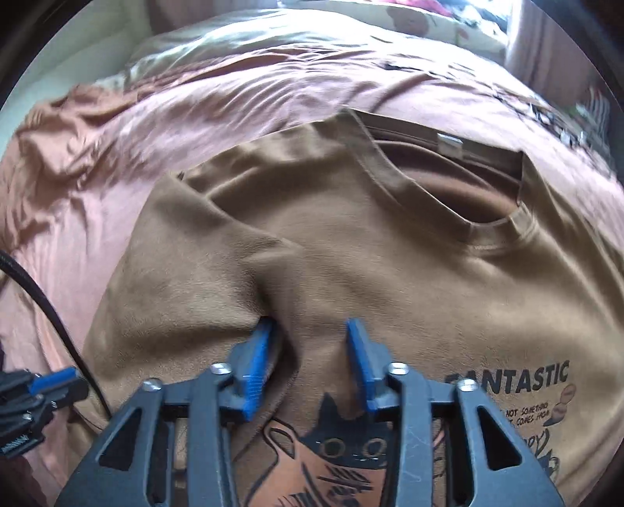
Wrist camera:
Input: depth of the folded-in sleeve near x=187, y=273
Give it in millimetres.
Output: 125 mm
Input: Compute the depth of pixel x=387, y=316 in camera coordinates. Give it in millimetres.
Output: 112 mm
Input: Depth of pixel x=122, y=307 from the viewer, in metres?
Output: 0.115 m
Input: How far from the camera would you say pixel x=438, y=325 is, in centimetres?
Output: 10.7 cm
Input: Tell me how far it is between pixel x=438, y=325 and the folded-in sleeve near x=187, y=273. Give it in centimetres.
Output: 13.2 cm
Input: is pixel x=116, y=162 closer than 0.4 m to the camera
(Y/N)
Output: Y
